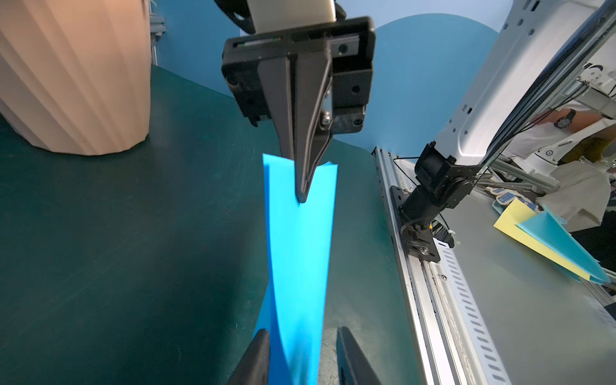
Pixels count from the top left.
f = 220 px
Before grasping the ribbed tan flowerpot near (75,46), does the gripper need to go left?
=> Yes
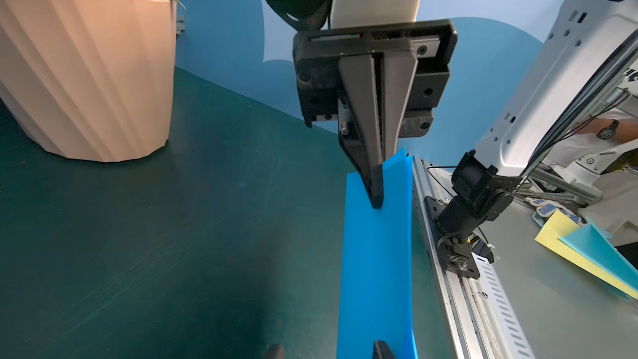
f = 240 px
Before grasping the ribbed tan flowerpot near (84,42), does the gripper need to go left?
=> Yes
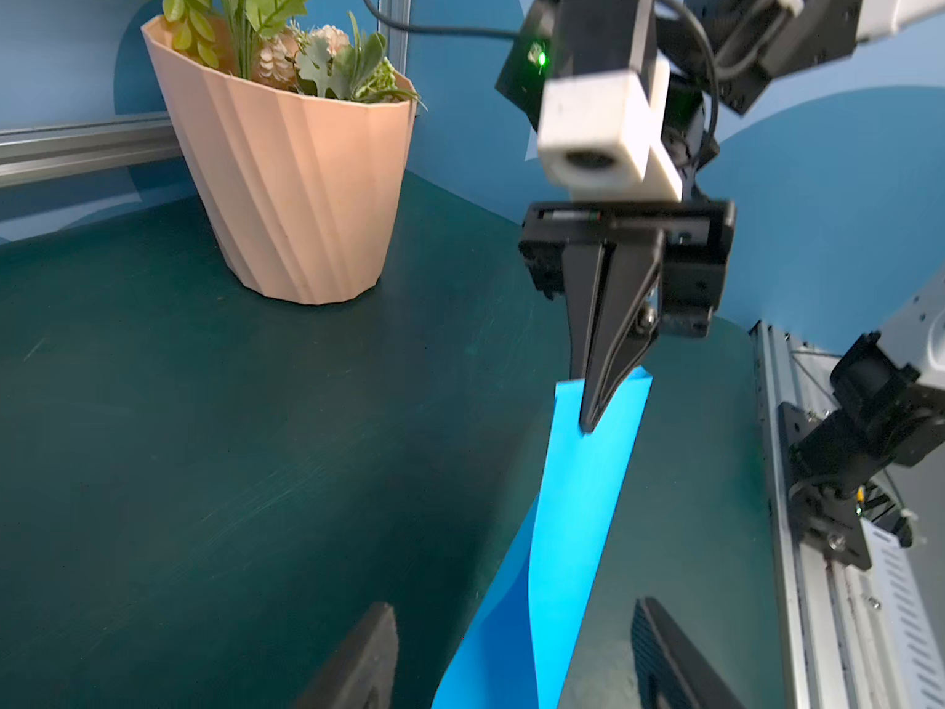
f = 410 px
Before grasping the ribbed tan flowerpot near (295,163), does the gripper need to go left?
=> Yes
